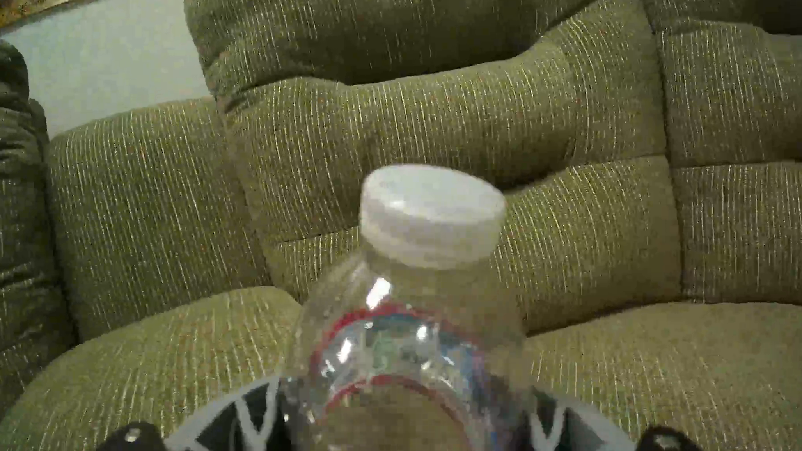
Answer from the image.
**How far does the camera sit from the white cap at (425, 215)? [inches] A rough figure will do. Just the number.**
3

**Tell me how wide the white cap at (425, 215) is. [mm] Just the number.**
28

